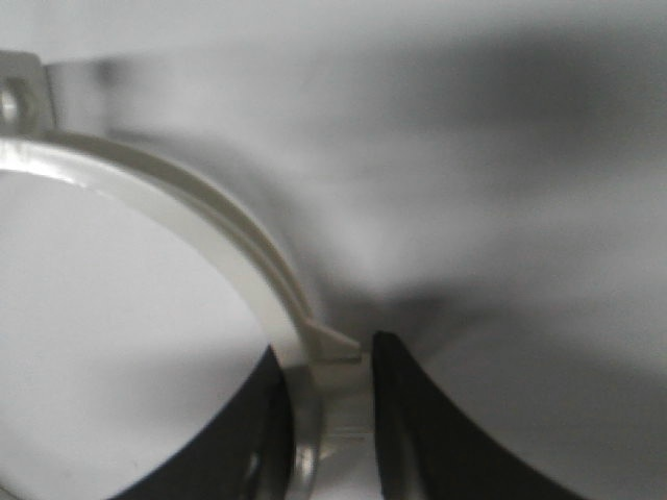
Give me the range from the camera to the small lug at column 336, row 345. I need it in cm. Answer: 11.0
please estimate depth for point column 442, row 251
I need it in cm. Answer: 11.5
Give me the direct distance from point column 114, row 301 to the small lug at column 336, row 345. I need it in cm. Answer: 5.9
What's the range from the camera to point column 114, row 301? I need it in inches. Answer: 5.1
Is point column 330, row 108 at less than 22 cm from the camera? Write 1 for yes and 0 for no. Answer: 1
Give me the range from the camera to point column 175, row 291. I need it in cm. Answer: 12.6
